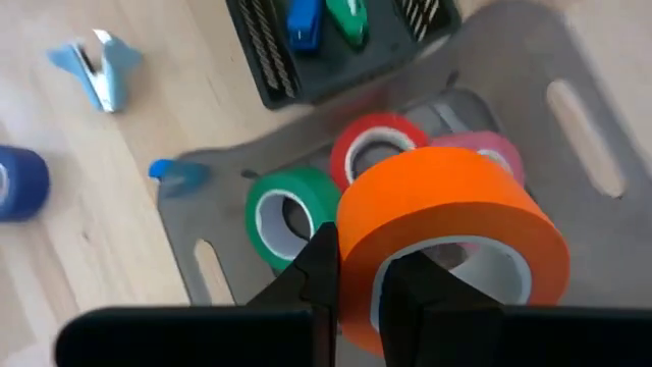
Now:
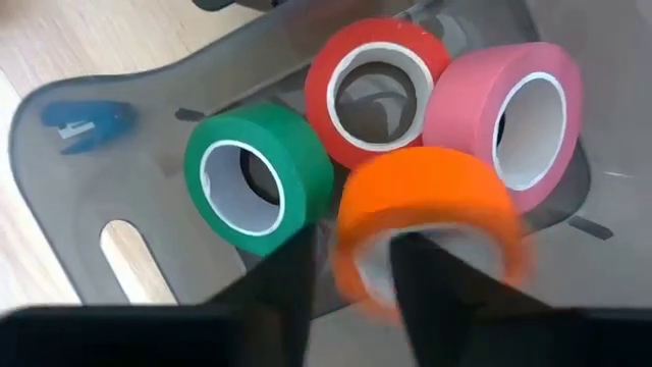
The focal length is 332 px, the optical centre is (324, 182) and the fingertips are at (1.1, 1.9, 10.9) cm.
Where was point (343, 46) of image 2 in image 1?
[357, 129]
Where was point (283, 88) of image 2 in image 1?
[316, 156]
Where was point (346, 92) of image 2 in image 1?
[359, 160]
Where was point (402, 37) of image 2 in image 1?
[397, 124]
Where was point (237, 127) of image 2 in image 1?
[288, 181]
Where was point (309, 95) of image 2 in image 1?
[333, 161]
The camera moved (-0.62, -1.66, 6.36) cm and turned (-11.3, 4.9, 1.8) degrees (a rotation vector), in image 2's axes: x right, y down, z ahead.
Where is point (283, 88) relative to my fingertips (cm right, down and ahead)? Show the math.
Same point in image 1: (316, 156)
Lens distortion: small
Without the rotation = (316, 156) rotated by (11.3, -4.9, -1.8) degrees = (285, 89)
Parallax in x = 285 - 283 = 2 px, too small to triangulate
Depth by eye ≈ 16.3 cm
Right of the camera = (x - centre x) × depth / focal length = (283 - 324) × 16.3 / 332 = -2.0 cm
Down from the camera = (y - centre y) × depth / focal length = (88 - 182) × 16.3 / 332 = -4.6 cm
From the fingertips = (right, down, depth) - fingertips = (-2.0, -4.6, 16.3) - (1.1, 1.9, 10.9) = (-3.1, -6.5, 5.4) cm
If I closed now, would that point be between the fingertips? no
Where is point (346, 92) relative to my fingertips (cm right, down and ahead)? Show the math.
Same point in image 1: (359, 160)
Lens distortion: small
Without the rotation = (359, 160) rotated by (11.3, -4.9, -1.8) degrees = (329, 92)
Parallax in x = 329 - 346 = -17 px
Pixels from centre = 329 - 324 = 5 px
Depth = (focal length × move right - pixels from centre × move ahead) / parallax = (332 × (-0.62) - 5 × 6.36) / (-17) = (-205.84 - 31.8) / (-17) = -237.64 / (-17) = 14.0 cm
Right of the camera = (x - centre x) × depth / focal length = (346 - 324) × 14.0 / 332 = 0.9 cm
Down from the camera = (y - centre y) × depth / focal length = (92 - 182) × 14.0 / 332 = -3.8 cm
From the fingertips = (right, down, depth) - fingertips = (0.9, -3.8, 14.0) - (1.1, 1.9, 10.9) = (-0.2, -5.7, 3.1) cm
If I closed now, would that point be between the fingertips? no
